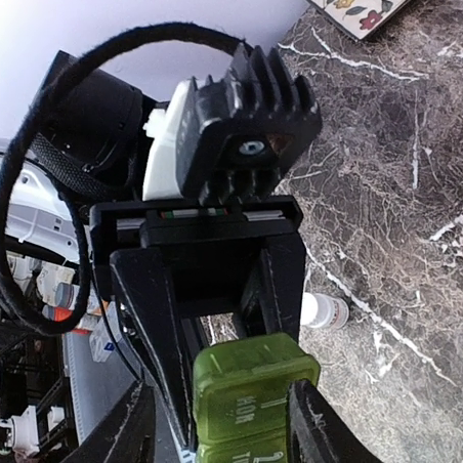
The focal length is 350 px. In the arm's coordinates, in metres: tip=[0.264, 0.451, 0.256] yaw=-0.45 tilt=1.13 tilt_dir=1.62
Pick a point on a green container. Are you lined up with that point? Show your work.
Green container: at (245, 376)
Where the gripper would land if lowered straight down: (220, 396)
Gap right in the image: about 0.005 m
Gap up in the image: about 0.006 m
Image right, in the arm's axes = (cos(yaw), sin(yaw)) = (cos(-0.45), sin(-0.45)) = (0.900, -0.435)
Image up, in the arm's axes = (-sin(yaw), cos(yaw)) = (0.435, 0.900)
Move = gap right * image right + gap up * image up = 0.005 * (0.900, -0.435) + 0.006 * (0.435, 0.900) = (0.007, 0.003) m
New position = tip + move = (0.264, 0.451) + (0.007, 0.003) = (0.271, 0.454) m
Distance to move = sqrt(0.007^2 + 0.003^2) = 0.008 m
Lined up (within 0.02 m)? 0.008 < 0.02, so yes
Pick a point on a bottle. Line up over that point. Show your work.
Bottle: at (323, 311)
Where the gripper would land if lowered straight down: (220, 396)
Gap right in the image: about -0.074 m (as if seen from straight overhead; perspective puts the point's pixel right of the landing spot)
Gap up in the image: about 0.061 m
Image right, in the arm's axes = (cos(yaw), sin(yaw)) = (cos(-0.45), sin(-0.45)) = (0.900, -0.435)
Image up, in the arm's axes = (-sin(yaw), cos(yaw)) = (0.435, 0.900)
Move = gap right * image right + gap up * image up = -0.074 * (0.900, -0.435) + 0.061 * (0.435, 0.900) = (-0.040, 0.087) m
New position = tip + move = (0.264, 0.451) + (-0.040, 0.087) = (0.224, 0.538) m
Distance to move = sqrt((-0.040)^2 + 0.087^2) = 0.096 m
Already lined up (within 0.02 m)? 0.096 >= 0.02, so no
